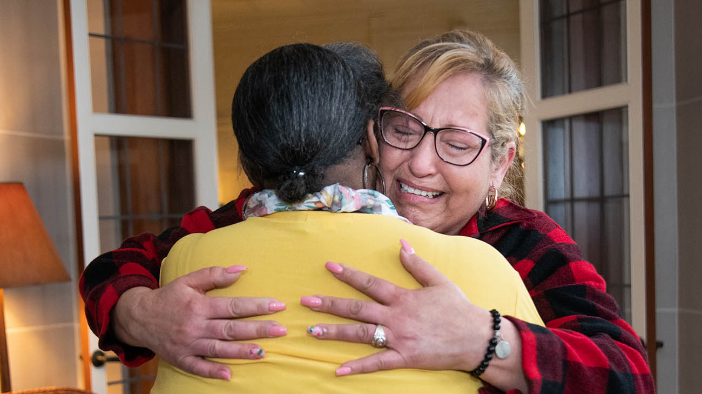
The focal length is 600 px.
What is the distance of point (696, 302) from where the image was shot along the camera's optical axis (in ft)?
8.55

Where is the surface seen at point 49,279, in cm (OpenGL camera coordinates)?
(-120, -33, -240)

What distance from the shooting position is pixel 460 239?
88 centimetres

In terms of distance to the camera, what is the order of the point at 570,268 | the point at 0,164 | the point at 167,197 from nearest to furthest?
the point at 570,268, the point at 0,164, the point at 167,197

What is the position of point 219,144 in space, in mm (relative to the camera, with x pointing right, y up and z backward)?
(-1509, 601, -6895)

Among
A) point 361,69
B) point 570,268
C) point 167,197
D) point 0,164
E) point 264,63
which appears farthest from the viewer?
point 167,197

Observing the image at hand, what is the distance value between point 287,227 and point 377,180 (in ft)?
1.28

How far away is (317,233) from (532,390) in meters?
0.41

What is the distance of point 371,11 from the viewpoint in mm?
5879

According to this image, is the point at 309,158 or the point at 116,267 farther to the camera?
the point at 116,267

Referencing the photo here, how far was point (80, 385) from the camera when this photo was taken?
2.88 meters

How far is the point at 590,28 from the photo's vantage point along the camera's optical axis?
3119 millimetres

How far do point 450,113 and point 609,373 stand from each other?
69cm

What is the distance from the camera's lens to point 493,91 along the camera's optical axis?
1499 millimetres

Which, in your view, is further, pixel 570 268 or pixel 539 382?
pixel 570 268

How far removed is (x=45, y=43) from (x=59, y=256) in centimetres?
101

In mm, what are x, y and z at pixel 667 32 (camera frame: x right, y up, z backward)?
(1440, 748, -2736)

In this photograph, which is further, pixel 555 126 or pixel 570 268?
pixel 555 126

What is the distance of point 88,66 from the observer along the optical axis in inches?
108

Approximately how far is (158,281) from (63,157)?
1767 mm

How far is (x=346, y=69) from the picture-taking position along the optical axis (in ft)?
2.98

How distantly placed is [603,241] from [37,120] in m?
2.82

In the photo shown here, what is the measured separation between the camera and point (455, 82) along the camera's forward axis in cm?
146
